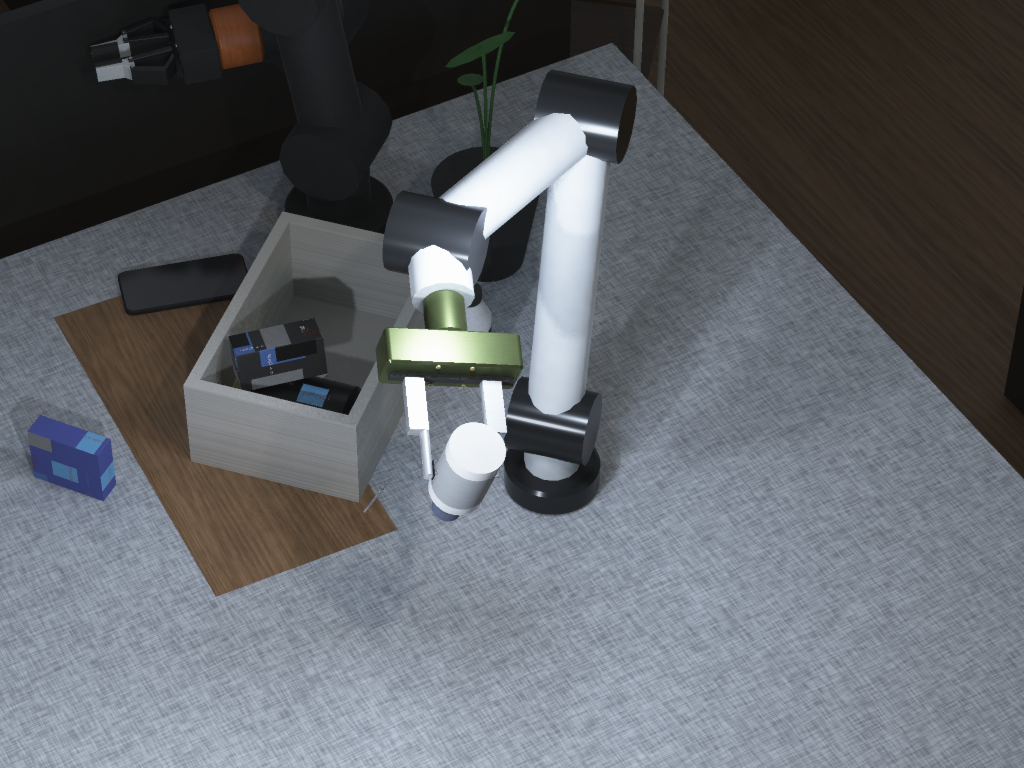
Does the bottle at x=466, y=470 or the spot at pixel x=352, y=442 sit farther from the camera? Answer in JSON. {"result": "spot at pixel x=352, y=442"}
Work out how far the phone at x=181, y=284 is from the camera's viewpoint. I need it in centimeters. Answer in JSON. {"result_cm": 347}
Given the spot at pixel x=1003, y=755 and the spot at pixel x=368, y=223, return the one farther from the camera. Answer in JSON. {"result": "spot at pixel x=368, y=223"}
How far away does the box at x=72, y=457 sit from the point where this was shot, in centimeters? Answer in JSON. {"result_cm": 321}
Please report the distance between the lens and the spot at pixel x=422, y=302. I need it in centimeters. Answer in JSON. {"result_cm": 289}
